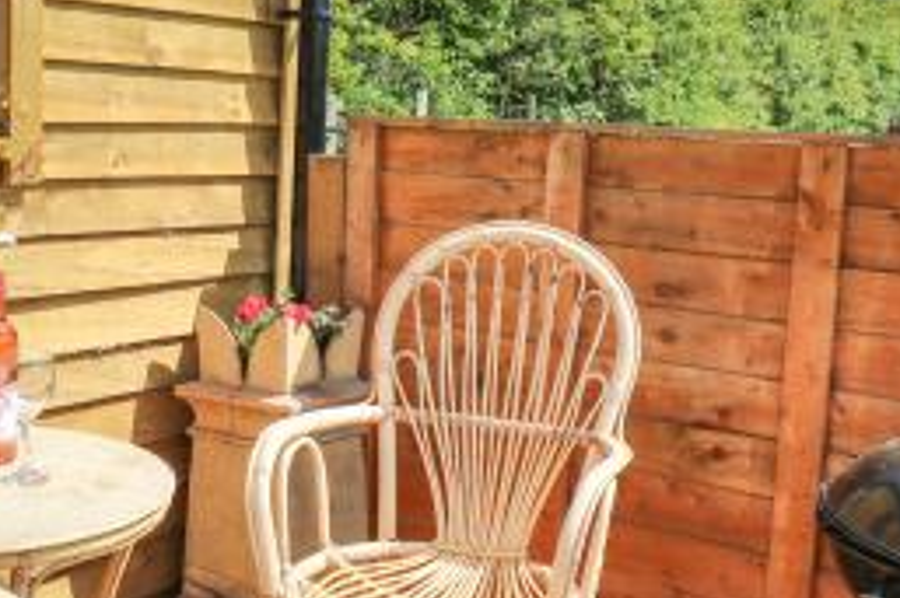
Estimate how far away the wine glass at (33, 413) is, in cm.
219.3
